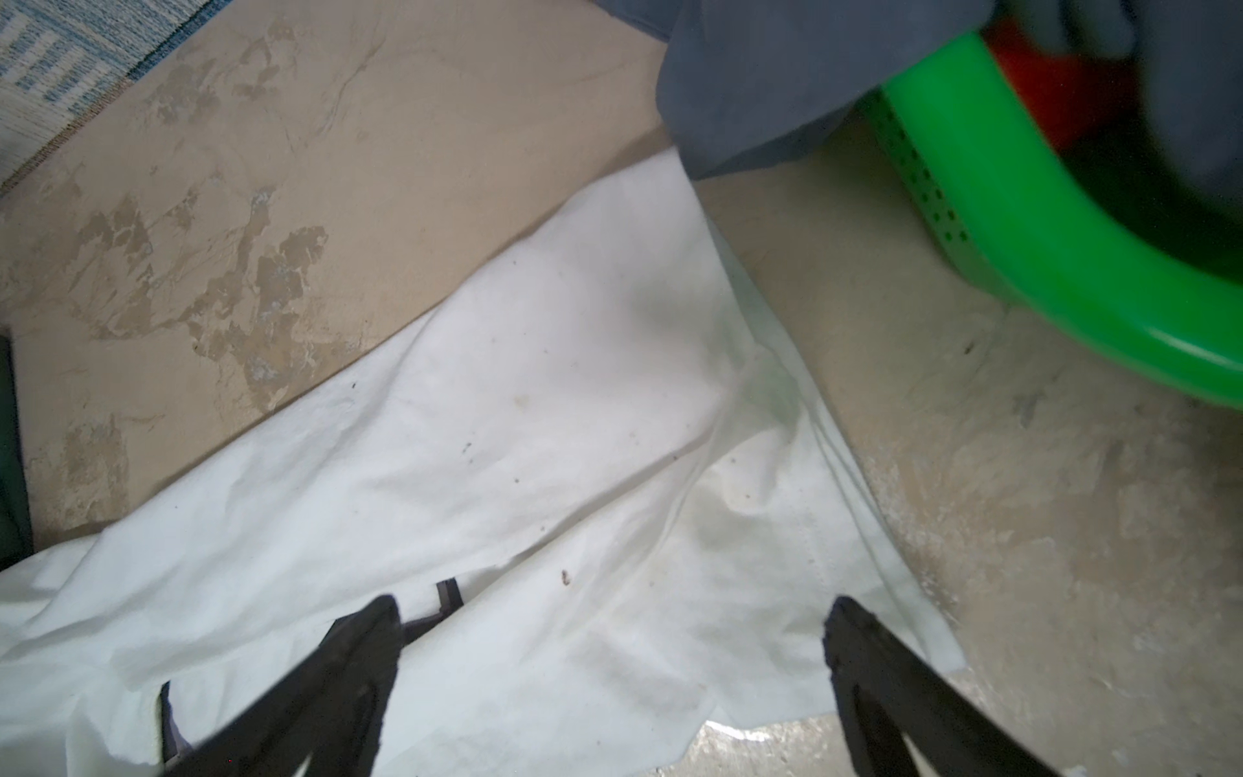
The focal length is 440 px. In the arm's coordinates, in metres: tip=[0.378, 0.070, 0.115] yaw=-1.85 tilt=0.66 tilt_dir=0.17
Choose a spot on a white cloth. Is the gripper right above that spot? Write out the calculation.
White cloth: at (580, 446)
Going straight down, the gripper lands at: (681, 541)
Error right in the image ≈ -0.044 m
Error up in the image ≈ 0.036 m
Image right, in the arm's axes = (cos(yaw), sin(yaw)) = (cos(-1.85), sin(-1.85)) = (-0.276, -0.961)
Image up, in the arm's axes = (-sin(yaw), cos(yaw)) = (0.961, -0.276)
Move = error right × image right + error up × image up = -0.044 × (-0.276, -0.961) + 0.036 × (0.961, -0.276) = (0.047, 0.032) m
Goal = tip + move = (0.378, 0.070) + (0.047, 0.032) = (0.425, 0.102) m
Length of the move = √(0.047² + 0.032²) = 0.057 m
Lined up (within 0.02 m)? 0.057 ≥ 0.02, so no
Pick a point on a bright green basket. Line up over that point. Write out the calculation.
Bright green basket: at (1029, 238)
Going straight down, the gripper lands at: (681, 541)
Error right in the image ≈ 0.081 m
Error up in the image ≈ 0.072 m
Image right, in the arm's axes = (cos(yaw), sin(yaw)) = (cos(-1.85), sin(-1.85)) = (-0.276, -0.961)
Image up, in the arm's axes = (-sin(yaw), cos(yaw)) = (0.961, -0.276)
Move = error right × image right + error up × image up = 0.081 × (-0.276, -0.961) + 0.072 × (0.961, -0.276) = (0.047, -0.098) m
Goal = tip + move = (0.378, 0.070) + (0.047, -0.098) = (0.425, -0.028) m
Length of the move = √(0.047² + (-0.098)²) = 0.109 m
Already lined up (within 0.02 m)? 0.109 ≥ 0.02, so no
